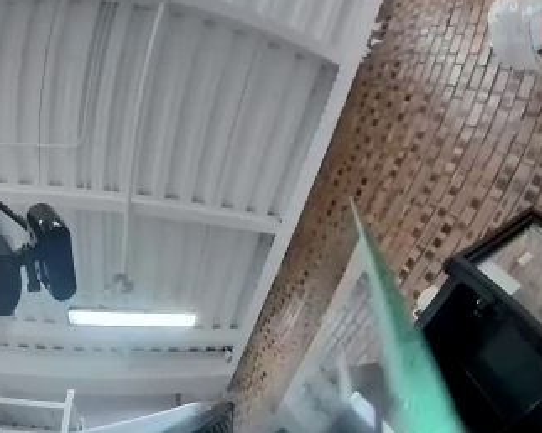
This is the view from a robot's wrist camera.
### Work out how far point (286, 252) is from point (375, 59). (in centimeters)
Best guess: 157.1 centimeters.

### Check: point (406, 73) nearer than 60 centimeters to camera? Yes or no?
no

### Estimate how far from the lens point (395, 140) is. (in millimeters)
Estimated at 1349 millimeters.

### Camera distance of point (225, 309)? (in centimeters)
Roughly 280.5 centimeters from the viewpoint.

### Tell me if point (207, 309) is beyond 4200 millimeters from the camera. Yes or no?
no

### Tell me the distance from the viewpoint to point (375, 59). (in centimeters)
Roughly 158.5 centimeters from the viewpoint.

